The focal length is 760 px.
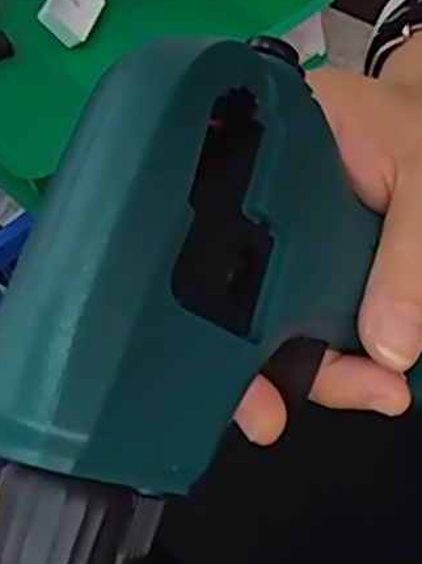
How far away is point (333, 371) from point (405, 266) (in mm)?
34

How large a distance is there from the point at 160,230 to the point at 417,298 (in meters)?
0.08

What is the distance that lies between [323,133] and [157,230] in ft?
0.19

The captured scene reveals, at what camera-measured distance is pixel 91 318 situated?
119mm

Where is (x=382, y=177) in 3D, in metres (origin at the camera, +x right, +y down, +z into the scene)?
(0.045, -0.027, 0.196)

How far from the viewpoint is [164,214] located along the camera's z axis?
5.05 inches

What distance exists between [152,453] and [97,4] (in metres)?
1.02

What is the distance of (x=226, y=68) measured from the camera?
5.48 inches

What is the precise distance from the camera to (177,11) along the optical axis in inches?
47.33

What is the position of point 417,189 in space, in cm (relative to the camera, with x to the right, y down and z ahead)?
(5.3, -2.4, 19.2)

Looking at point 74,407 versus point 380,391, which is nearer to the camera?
point 74,407

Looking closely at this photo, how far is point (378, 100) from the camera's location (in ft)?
0.64

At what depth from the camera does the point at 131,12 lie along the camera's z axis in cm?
110.1

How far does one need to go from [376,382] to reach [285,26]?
0.69 metres

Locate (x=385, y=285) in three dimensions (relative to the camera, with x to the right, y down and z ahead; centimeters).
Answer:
(4.2, 0.1, 18.0)

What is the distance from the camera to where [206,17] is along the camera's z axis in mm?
1275

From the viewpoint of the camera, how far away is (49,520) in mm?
124

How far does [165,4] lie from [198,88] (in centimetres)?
110.6

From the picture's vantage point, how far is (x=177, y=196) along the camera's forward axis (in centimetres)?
13.0
